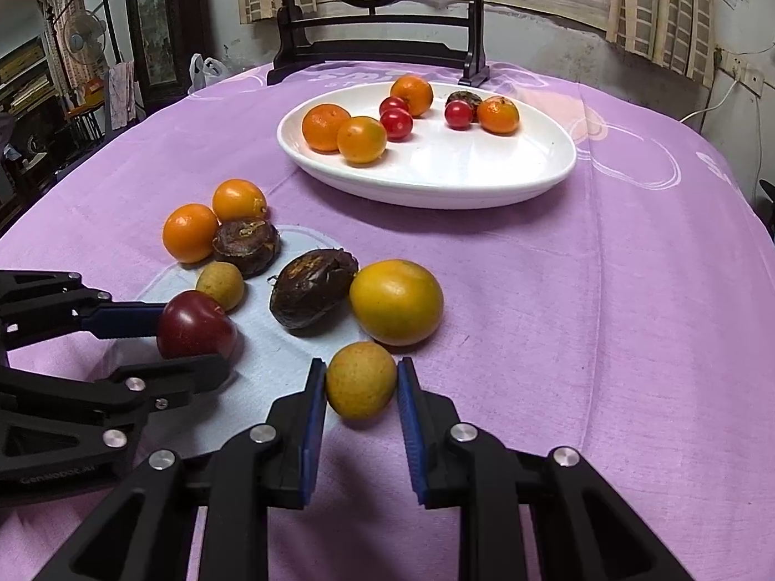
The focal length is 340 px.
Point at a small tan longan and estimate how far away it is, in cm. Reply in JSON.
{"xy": [361, 380], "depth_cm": 10.8}
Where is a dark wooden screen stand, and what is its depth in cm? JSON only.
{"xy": [376, 50], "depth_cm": 45.8}
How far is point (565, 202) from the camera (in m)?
0.22
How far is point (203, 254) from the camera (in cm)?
19.6
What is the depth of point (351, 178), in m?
0.19
